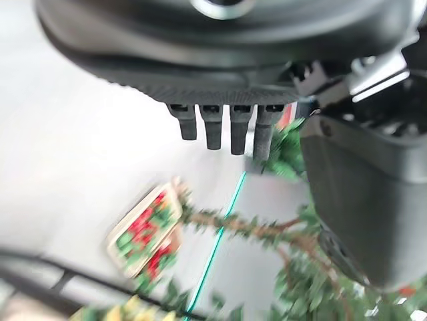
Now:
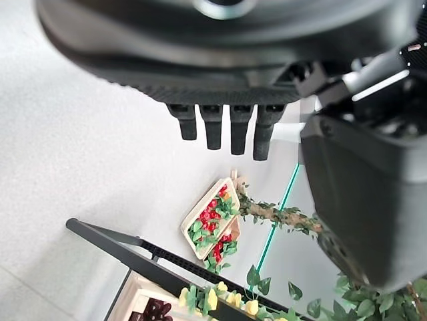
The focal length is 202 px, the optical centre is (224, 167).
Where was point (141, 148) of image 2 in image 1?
[47, 144]
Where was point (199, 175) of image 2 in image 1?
[131, 180]
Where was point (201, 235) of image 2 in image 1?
[131, 248]
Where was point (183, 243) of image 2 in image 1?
[106, 259]
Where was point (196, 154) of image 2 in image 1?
[128, 156]
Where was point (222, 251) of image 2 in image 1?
[158, 265]
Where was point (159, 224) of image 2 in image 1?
[74, 238]
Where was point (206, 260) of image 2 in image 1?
[137, 277]
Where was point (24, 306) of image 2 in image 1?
out of view
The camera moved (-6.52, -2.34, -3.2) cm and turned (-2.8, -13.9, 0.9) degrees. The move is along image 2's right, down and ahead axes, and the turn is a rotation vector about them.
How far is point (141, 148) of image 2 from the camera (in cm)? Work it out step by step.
In image 1: (47, 144)
Lens distortion: small
Corrected for the turn = (47, 144) rotated by (2.8, 13.9, -0.9) degrees = (119, 140)
Disparity in x = 119 - 141 = -22 px
Pixels from centre = 119 - 224 = -105 px
Depth = (focal length * move right - pixels from centre * move ahead) / disparity = (202 * (-6.52) - (-105) * (-3.2)) / (-22) = (-1317.04 - 336) / (-22) = -1653.04 / (-22) = 75.1 cm
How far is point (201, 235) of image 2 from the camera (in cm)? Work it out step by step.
In image 1: (131, 248)
Lens distortion: small
Corrected for the turn = (131, 248) rotated by (2.8, 13.9, -0.9) degrees = (188, 232)
Disparity in x = 188 - 201 = -13 px
Pixels from centre = 188 - 224 = -36 px
Depth = (focal length * move right - pixels from centre * move ahead) / disparity = (202 * (-6.52) - (-36) * (-3.2)) / (-13) = (-1317.04 - 115.2) / (-13) = -1432.24 / (-13) = 110.2 cm
